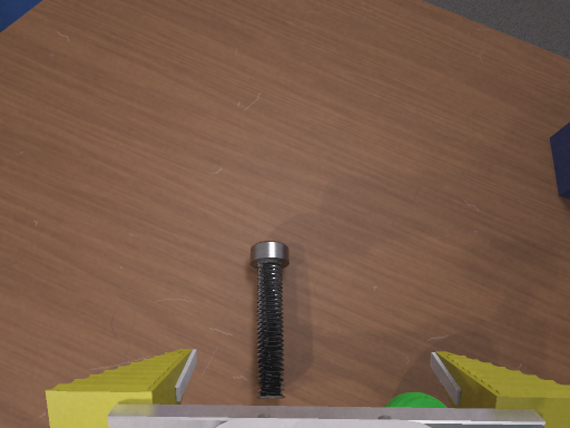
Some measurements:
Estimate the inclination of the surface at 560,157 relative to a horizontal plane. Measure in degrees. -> 90°
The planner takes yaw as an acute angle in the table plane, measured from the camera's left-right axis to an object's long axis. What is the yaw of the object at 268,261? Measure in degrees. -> 88°
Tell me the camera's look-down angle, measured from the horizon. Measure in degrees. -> 61°
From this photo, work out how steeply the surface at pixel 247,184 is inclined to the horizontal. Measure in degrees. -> 0°
